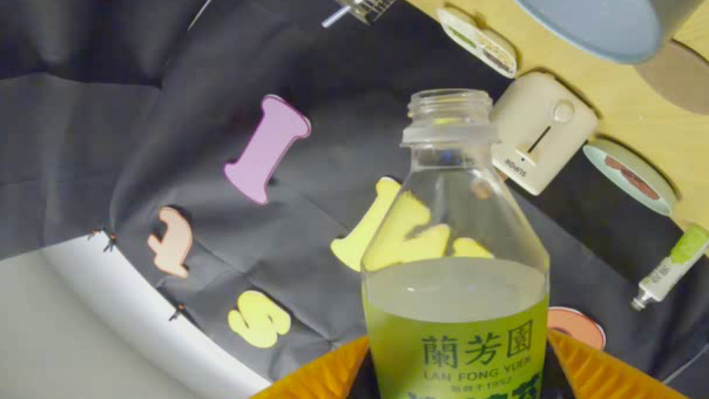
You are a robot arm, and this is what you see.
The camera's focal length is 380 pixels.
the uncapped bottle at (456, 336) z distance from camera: 3.5 inches
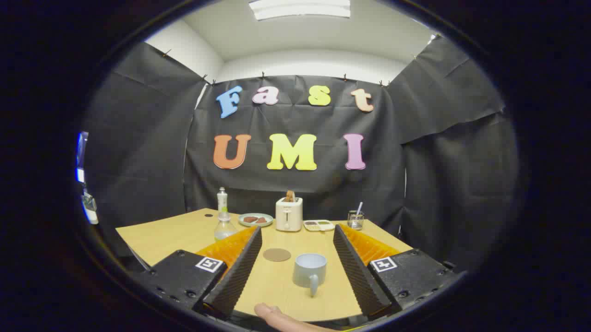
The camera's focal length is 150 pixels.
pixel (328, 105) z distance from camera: 42.4 inches
